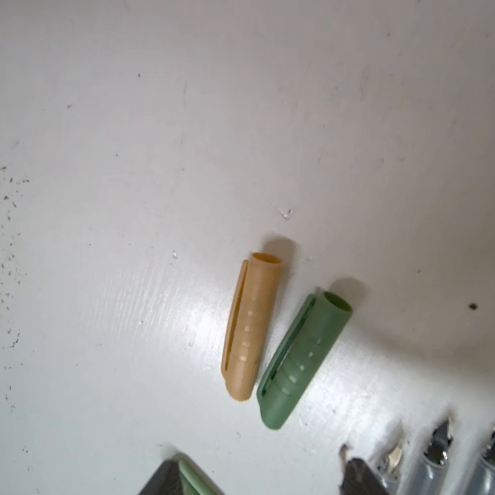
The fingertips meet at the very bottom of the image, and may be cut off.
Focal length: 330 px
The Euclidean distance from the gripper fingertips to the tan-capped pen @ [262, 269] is 0.063 metres.
